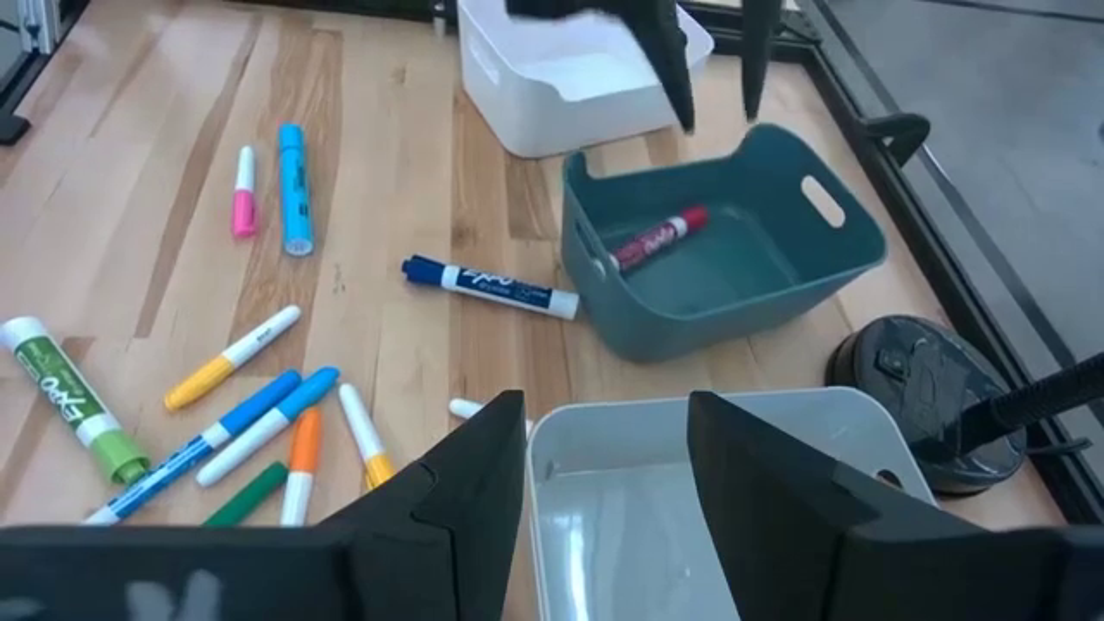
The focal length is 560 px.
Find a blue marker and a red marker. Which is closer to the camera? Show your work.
Blue marker: at (492, 287), depth: about 37.1 cm
Red marker: at (656, 238), depth: about 42.6 cm
Depths: 37.1 < 42.6
Closer: blue marker
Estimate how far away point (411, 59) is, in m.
0.53
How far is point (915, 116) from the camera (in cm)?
55.1
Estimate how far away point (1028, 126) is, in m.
2.39
